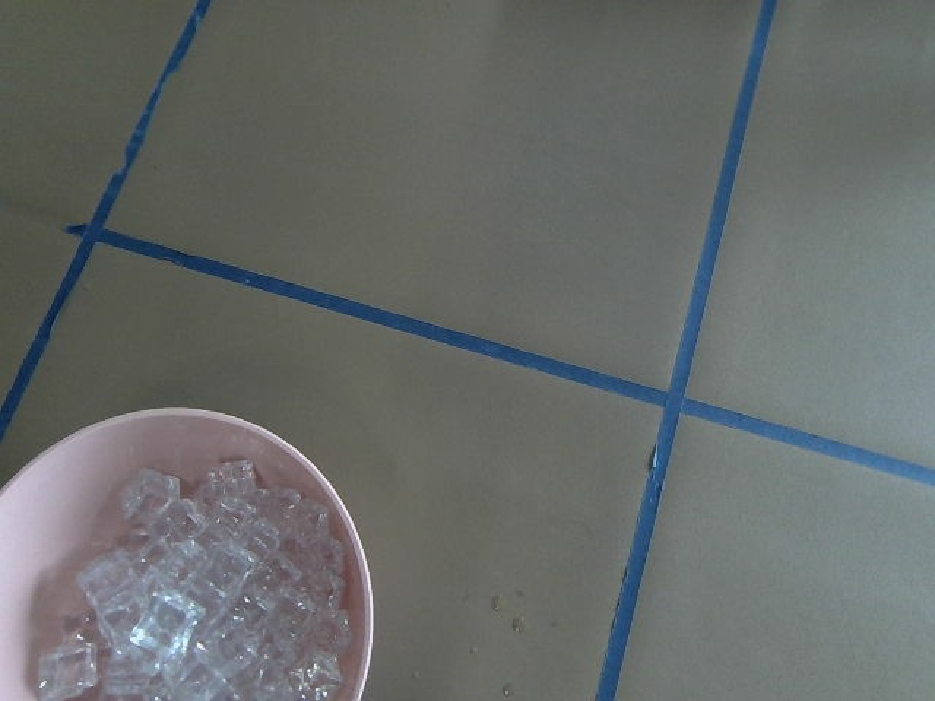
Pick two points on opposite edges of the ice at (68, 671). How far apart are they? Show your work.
True size: about 3.0 cm
Edges: (40, 673), (97, 670)
Size in the image = sqrt((97 - 40)^2 + (673 - 670)^2) = 57 px
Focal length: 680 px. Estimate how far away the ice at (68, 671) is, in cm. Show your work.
Distance = focal length * true size / size in the image = 680 * 3.0 / 57 = 35.8 cm
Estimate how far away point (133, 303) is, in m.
0.446
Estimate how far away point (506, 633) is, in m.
0.396
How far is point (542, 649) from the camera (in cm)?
39.4
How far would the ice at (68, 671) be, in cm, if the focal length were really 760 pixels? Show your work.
Distance = focal length * true size / size in the image = 760 * 3.0 / 57 = 40.0 cm
